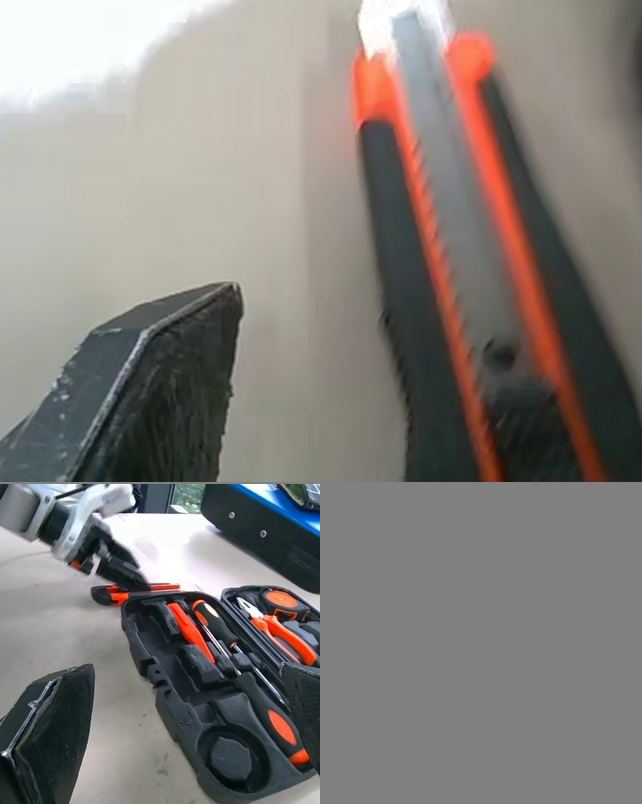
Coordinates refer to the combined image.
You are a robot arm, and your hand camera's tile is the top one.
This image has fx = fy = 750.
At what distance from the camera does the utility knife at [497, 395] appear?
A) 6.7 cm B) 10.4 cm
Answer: B
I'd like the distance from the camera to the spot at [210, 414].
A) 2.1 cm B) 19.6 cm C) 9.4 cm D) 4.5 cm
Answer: C
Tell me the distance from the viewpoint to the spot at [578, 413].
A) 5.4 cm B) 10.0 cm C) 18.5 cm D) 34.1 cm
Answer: B
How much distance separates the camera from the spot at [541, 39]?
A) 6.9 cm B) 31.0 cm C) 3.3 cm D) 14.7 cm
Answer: D
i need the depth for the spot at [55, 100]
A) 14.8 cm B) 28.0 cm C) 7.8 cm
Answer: A
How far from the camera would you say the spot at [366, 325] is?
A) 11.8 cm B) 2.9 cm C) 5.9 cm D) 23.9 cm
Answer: A
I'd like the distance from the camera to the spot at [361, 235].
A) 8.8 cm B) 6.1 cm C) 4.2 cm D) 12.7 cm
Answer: D
